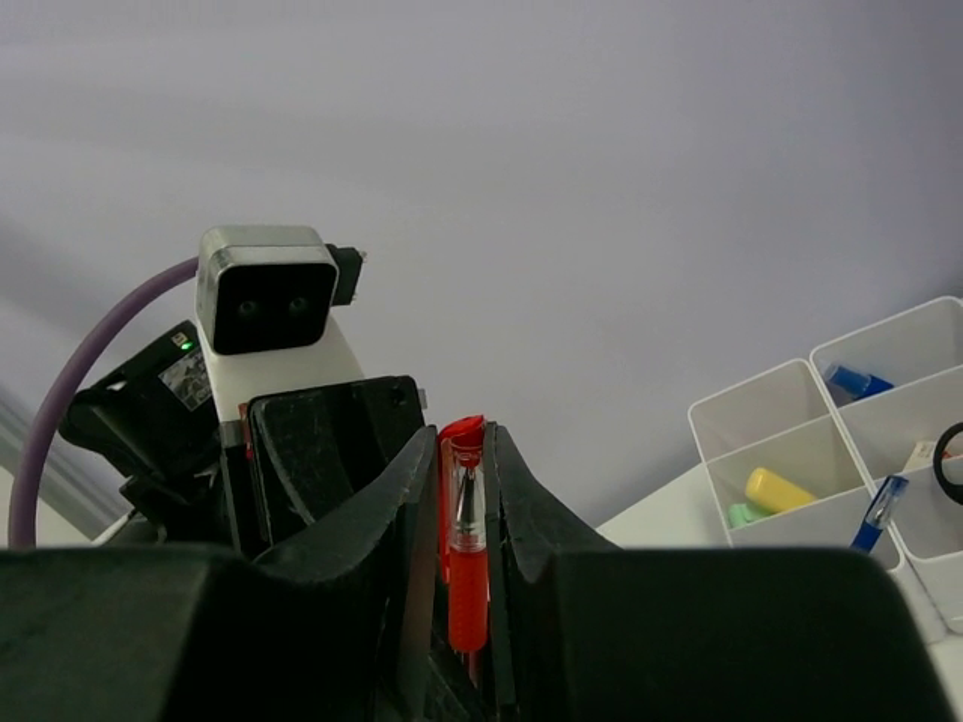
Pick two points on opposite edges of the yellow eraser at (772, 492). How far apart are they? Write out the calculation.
Real span ≈ 3.6 cm
Endpoints: (748, 478), (796, 506)
Apparent span = √((796 − 748)² + (506 − 478)²) = 56 px
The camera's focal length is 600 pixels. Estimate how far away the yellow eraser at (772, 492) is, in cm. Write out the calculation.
Distance = focal length × real span ÷ apparent span = 600 × 3.6 ÷ 56 = 38.6 cm
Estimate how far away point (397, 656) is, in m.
0.076
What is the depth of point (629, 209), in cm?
55.7
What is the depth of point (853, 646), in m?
0.030
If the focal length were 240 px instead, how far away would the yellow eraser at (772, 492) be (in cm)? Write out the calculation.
Distance = focal length × real span ÷ apparent span = 240 × 3.6 ÷ 56 = 15.4 cm
